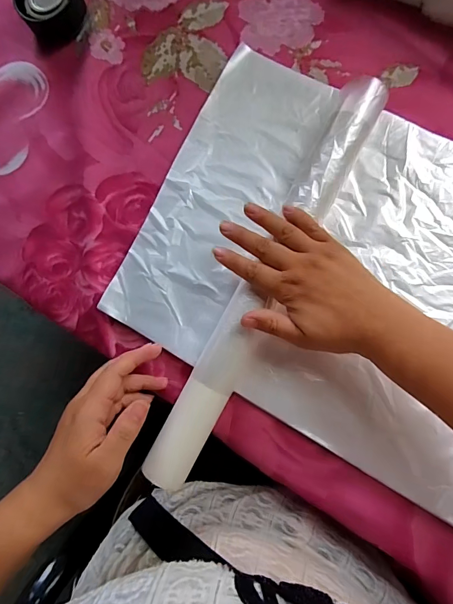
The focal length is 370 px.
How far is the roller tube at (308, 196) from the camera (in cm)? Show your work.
Edge pixels: (374, 78), (157, 485)
Physical span ≈ 40.8 cm
Apparent span = √((374 − 157)² + (485 − 78)²) = 461 px
Distance from the camera = focal length × physical span / apparent span = 370 × 40.8 / 461 = 32.7 cm
